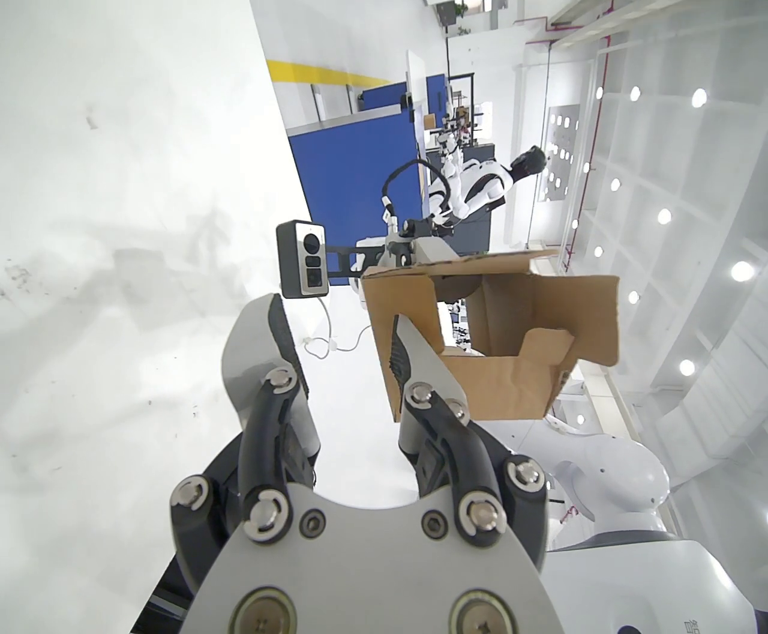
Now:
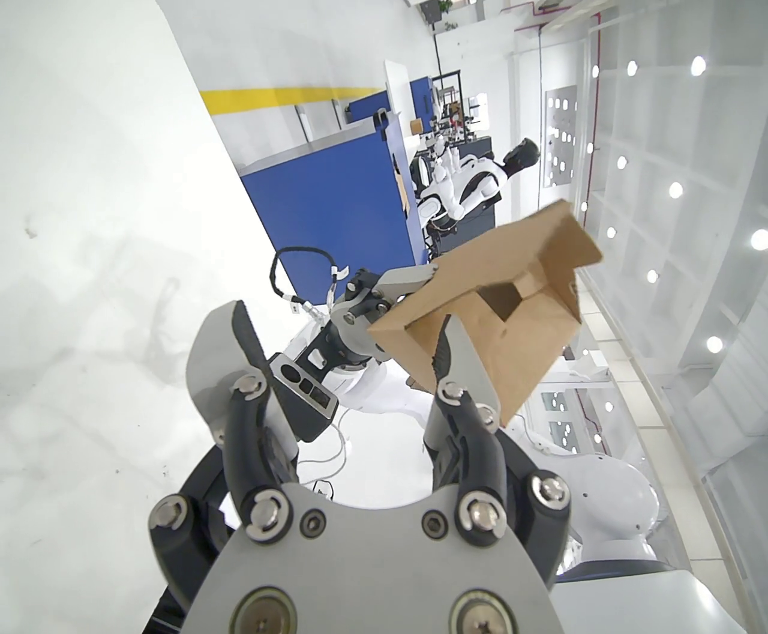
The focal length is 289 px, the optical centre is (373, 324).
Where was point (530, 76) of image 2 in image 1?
[537, 91]
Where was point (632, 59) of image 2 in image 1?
[636, 84]
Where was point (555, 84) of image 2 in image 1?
[559, 101]
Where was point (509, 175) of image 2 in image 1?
[514, 180]
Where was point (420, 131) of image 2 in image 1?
[432, 127]
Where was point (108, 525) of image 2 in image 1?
[135, 460]
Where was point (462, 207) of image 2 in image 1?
[467, 206]
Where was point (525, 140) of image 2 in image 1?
[534, 148]
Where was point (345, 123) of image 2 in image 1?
[356, 109]
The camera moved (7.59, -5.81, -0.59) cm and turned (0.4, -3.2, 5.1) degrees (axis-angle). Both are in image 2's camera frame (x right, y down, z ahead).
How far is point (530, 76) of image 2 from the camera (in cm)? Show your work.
Same point in image 1: (537, 91)
Lens distortion: too large to triangulate
Depth ~ 569.2 cm
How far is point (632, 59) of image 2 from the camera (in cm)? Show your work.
Same point in image 1: (636, 84)
Lens distortion: too large to triangulate
Depth ~ 458.0 cm
